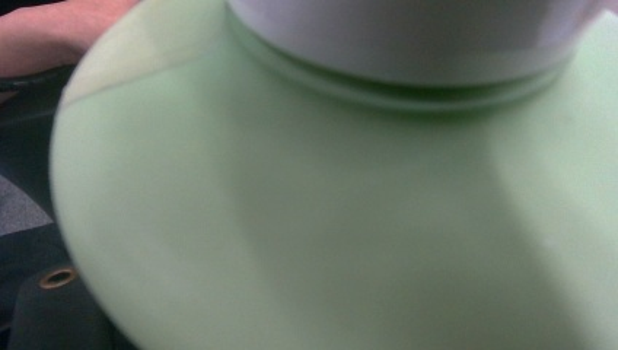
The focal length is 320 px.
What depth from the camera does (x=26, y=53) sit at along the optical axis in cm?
27.0

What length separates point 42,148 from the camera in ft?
1.050

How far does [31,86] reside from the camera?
289mm

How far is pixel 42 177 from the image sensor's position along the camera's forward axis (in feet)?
1.148

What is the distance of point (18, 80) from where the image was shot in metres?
0.279

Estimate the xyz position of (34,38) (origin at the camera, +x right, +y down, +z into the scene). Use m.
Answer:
(-0.230, -0.116, 0.265)

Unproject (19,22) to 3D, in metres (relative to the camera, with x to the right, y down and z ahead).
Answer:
(-0.238, -0.126, 0.260)

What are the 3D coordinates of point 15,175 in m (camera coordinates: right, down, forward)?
(-0.321, 0.000, 0.345)

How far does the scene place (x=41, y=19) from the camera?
10.39 inches

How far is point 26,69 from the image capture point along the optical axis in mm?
276

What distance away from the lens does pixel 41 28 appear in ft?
0.867

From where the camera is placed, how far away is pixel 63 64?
286 millimetres
